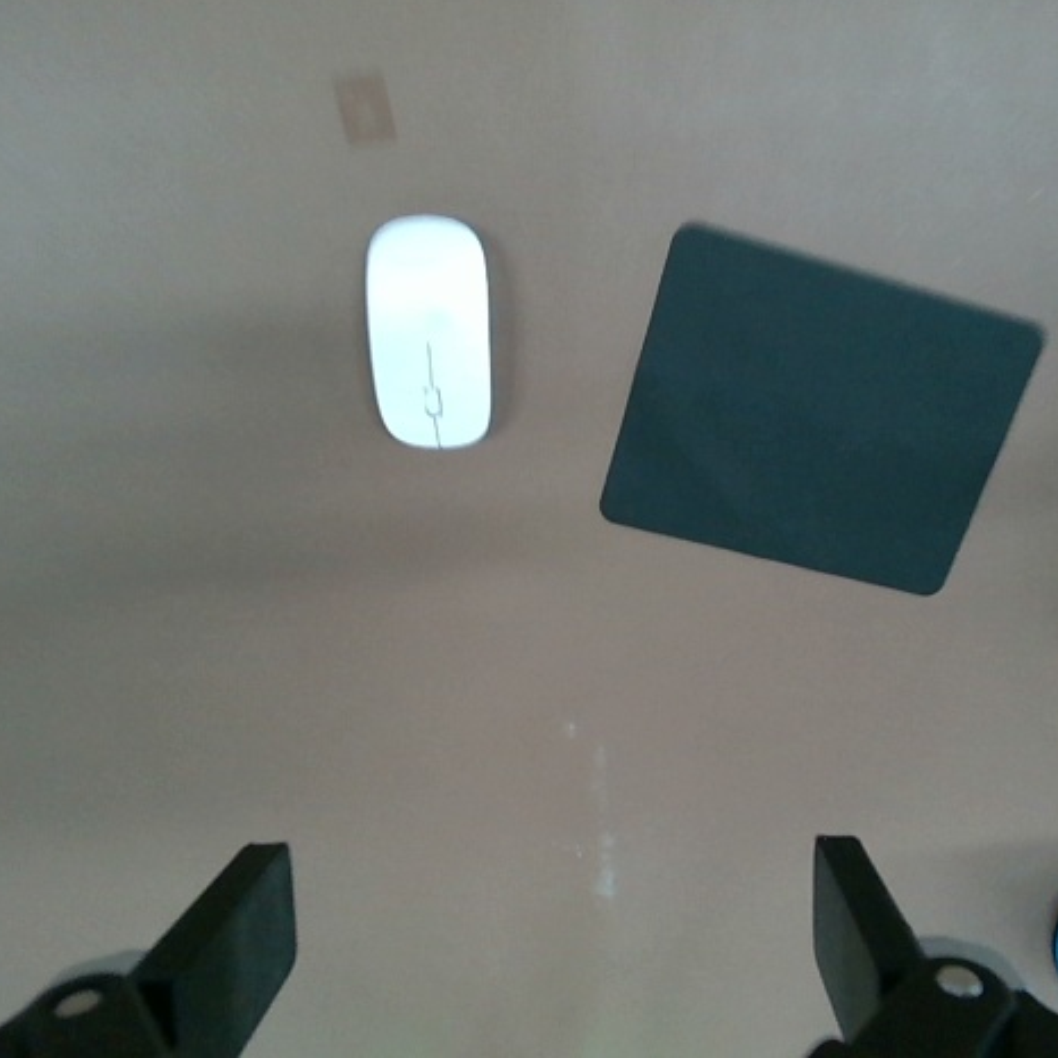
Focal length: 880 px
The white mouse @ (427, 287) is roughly six centimetres across.
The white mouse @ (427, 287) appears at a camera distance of forty-three centimetres.
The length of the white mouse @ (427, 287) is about eleven centimetres.
